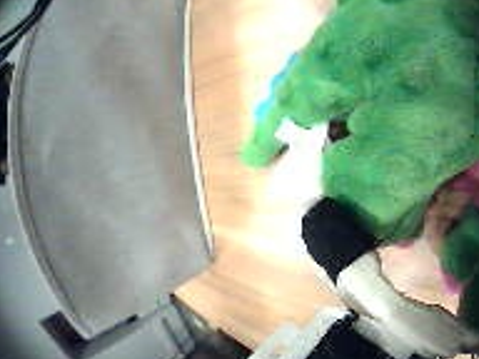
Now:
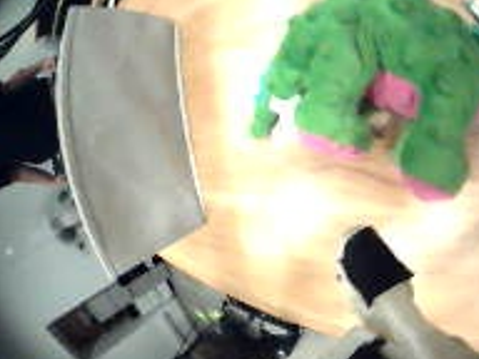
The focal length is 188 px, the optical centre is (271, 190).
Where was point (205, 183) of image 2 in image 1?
[210, 209]
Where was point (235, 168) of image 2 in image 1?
[259, 197]
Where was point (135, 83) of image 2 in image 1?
[123, 65]
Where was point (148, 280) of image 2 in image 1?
hidden
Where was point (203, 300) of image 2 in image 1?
hidden
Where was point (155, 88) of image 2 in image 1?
[152, 74]
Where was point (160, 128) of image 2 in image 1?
[154, 131]
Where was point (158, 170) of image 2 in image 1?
[147, 192]
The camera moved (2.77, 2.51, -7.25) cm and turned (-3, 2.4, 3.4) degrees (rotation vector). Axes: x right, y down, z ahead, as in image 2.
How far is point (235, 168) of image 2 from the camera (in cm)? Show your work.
Same point in image 1: (259, 197)
Lens distortion: small
Corrected for the turn = (259, 197) rotated by (3, -2.4, -3.4) degrees = (251, 188)
Shift in y = 188 − 168 = 20 px
Pixels from centre = 188 − 190 = -2 px
Depth = (focal length × move down − pixels from centre × move ahead) ÷ shift = (188 × 2.51 − (-2) × (-7.25)) ÷ 20 = (471.88 − 14.5) ÷ 20 = 457.38 ÷ 20 = 22.9 cm
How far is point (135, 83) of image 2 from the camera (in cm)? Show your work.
Same point in image 1: (123, 65)
Lens distortion: too large to triangulate
Depth ≈ 17.1 cm
